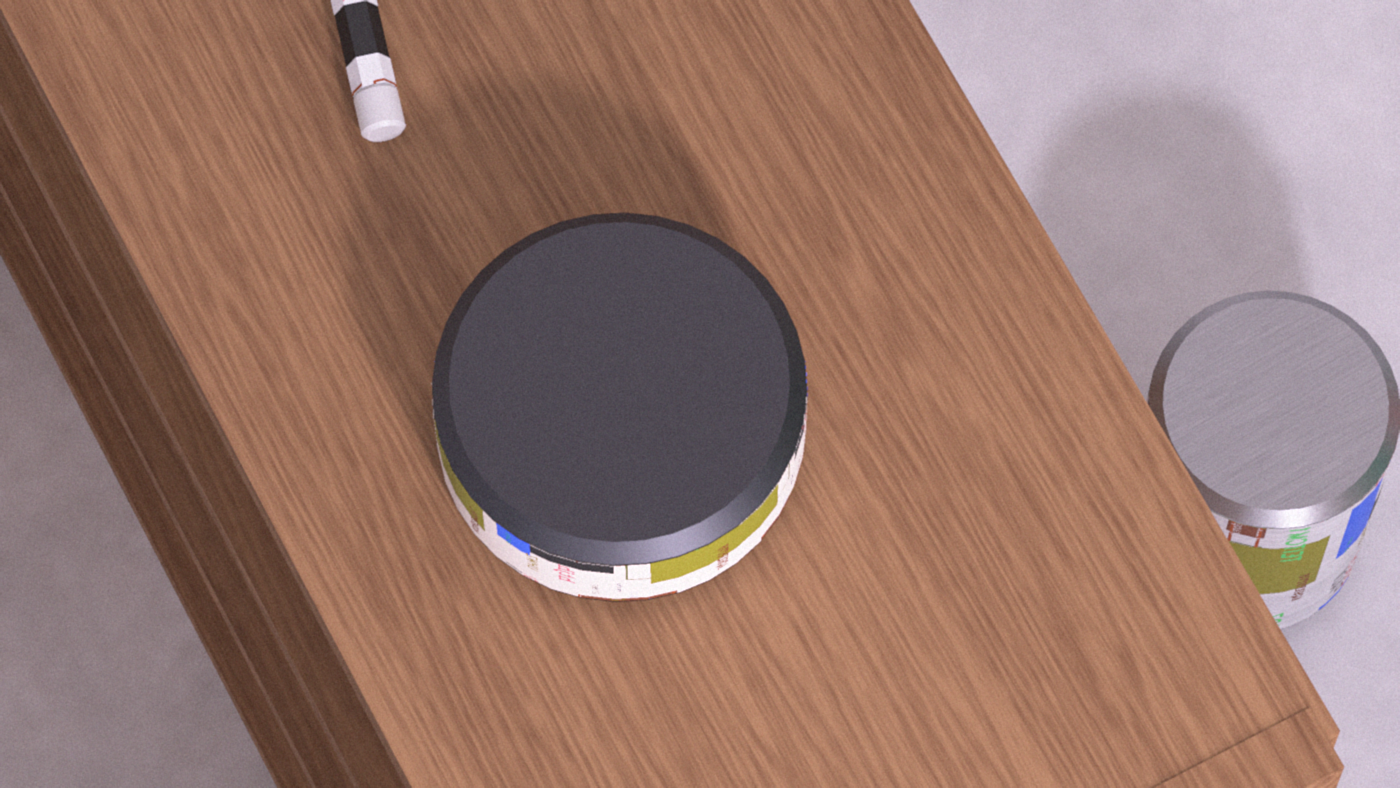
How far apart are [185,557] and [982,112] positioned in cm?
29.3

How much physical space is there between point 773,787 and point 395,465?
116 millimetres

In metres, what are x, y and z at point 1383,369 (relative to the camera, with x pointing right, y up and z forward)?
(0.200, 0.007, 1.630)

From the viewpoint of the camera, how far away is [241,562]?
1421mm

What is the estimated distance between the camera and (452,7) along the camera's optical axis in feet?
4.350

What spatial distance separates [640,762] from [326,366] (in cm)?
12.1

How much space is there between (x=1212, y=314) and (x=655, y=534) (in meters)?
0.427

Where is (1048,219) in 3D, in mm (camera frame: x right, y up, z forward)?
(110, 55, 1764)

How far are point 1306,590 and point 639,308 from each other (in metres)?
0.470

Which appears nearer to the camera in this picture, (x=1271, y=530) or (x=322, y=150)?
(x=322, y=150)

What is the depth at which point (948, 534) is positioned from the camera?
128.0 cm

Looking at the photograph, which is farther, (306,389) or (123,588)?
(123,588)

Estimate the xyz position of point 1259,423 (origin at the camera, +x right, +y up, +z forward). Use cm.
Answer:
(16.3, -0.9, 162.3)

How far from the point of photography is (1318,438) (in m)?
1.622

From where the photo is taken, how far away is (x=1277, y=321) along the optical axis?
64.34 inches

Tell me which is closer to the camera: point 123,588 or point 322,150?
point 322,150

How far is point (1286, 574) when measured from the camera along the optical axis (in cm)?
165.9

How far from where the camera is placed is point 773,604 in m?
1.275

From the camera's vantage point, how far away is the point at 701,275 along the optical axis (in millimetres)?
1265

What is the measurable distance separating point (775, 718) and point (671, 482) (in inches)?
2.42

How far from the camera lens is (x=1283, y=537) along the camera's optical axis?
1.625m
